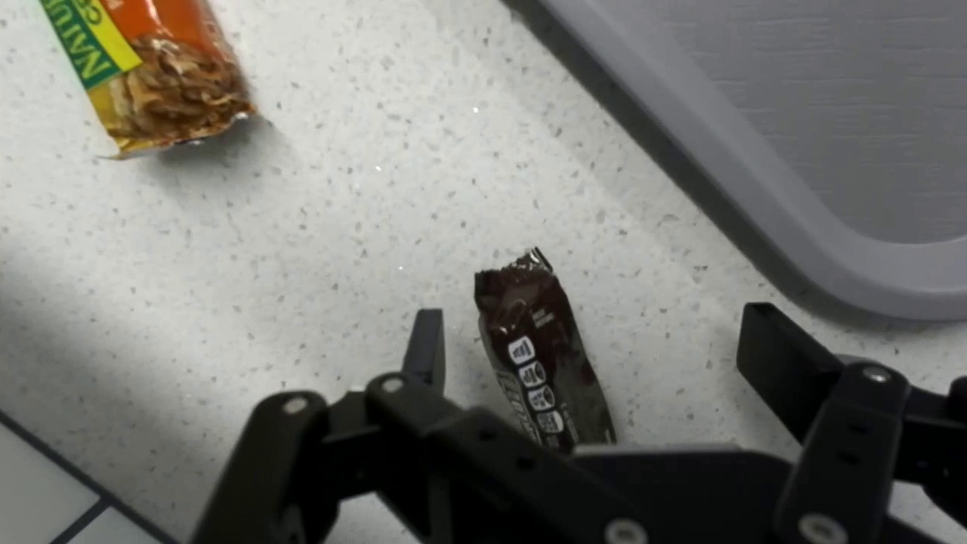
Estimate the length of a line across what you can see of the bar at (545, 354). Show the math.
Physical size ≈ 3.0 cm
Opposite edges: (494, 374), (581, 342)
Size in the image = √((581 - 494)² + (374 - 342)²) = 93 px
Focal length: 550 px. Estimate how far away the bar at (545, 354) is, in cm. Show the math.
Distance = focal length × physical size / size in the image = 550 × 3.0 / 93 = 17.7 cm
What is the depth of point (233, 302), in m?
0.209
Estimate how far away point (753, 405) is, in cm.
19.6
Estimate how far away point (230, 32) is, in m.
0.182
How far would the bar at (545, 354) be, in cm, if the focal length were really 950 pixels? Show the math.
Distance = focal length × physical size / size in the image = 950 × 3.0 / 93 = 30.6 cm
